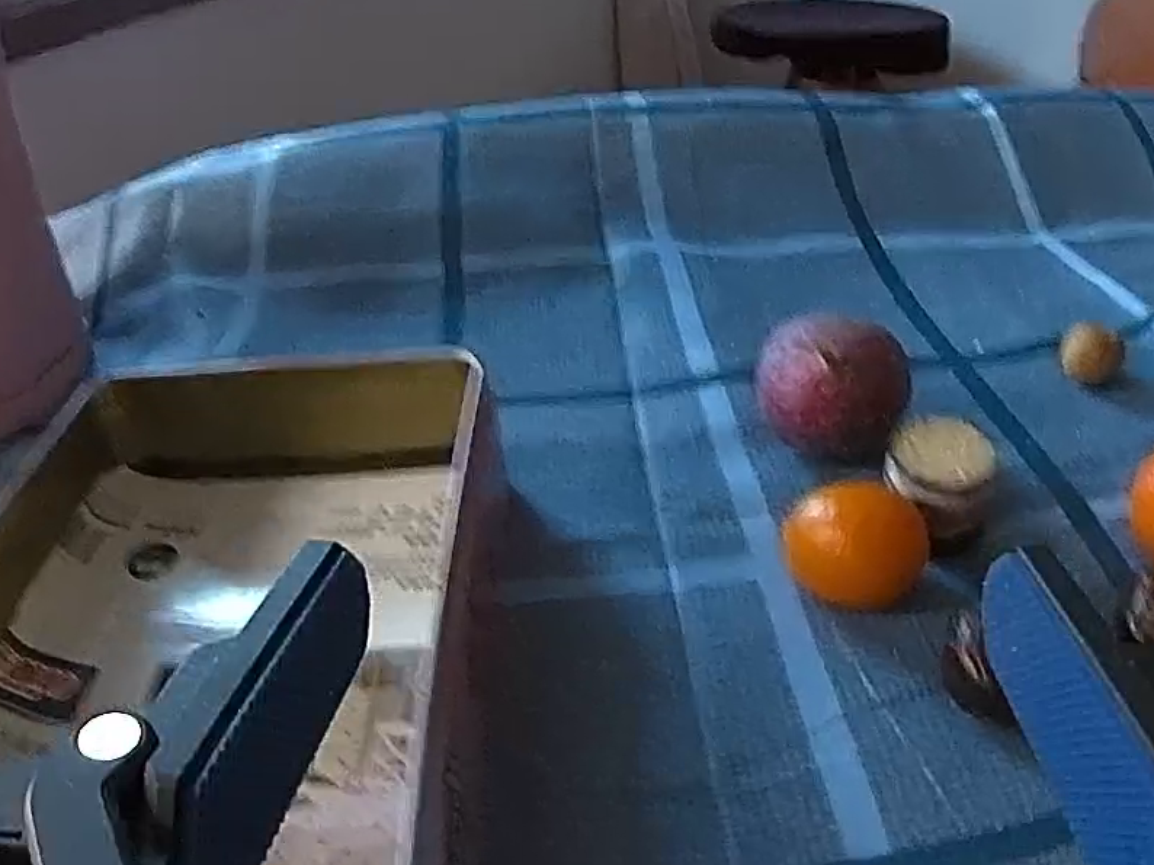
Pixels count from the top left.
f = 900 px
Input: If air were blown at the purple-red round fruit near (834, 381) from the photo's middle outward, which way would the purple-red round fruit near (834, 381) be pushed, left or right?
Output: right
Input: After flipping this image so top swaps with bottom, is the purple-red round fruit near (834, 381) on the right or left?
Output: right
